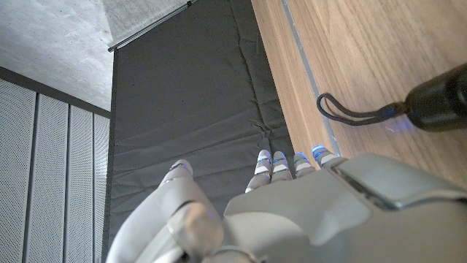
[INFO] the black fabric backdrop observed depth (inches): 30.0
